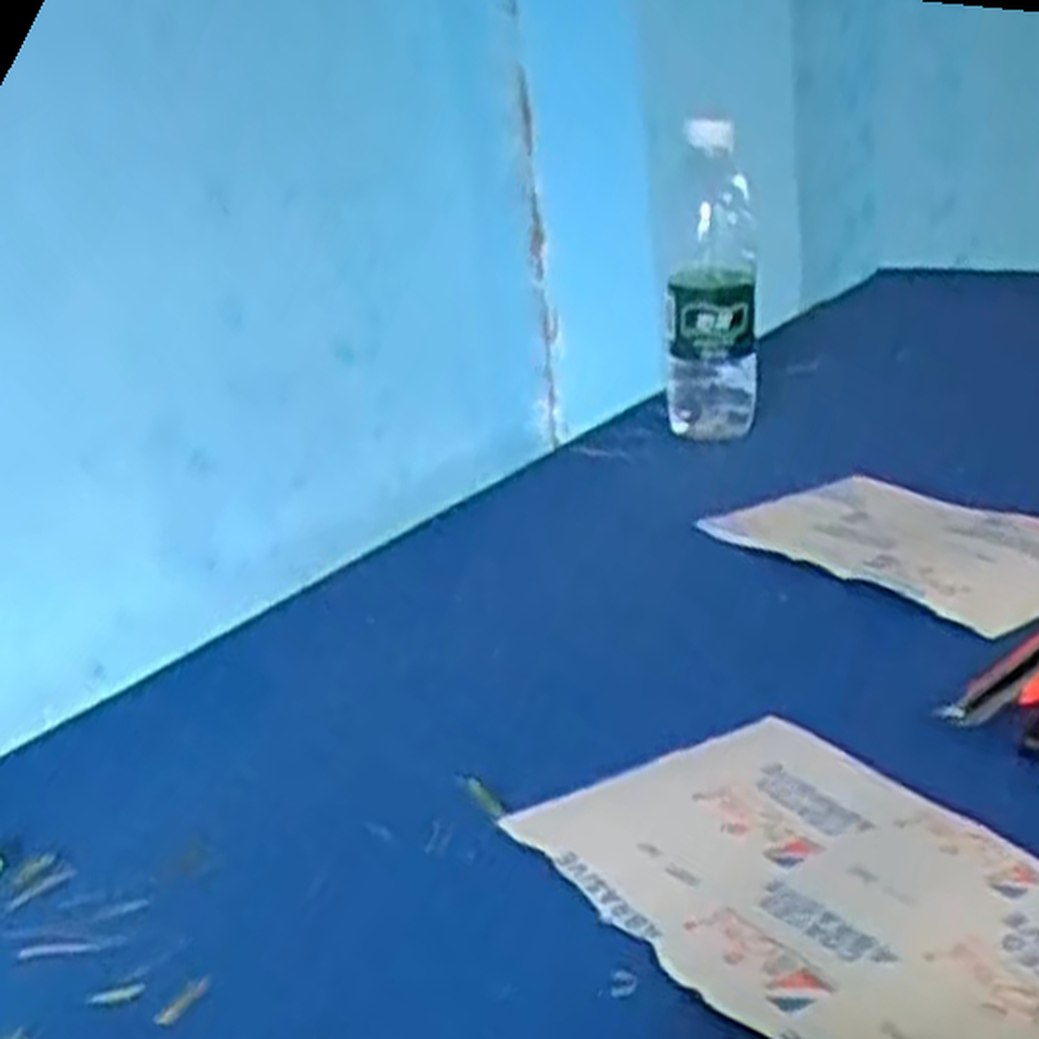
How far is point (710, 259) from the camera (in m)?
1.014
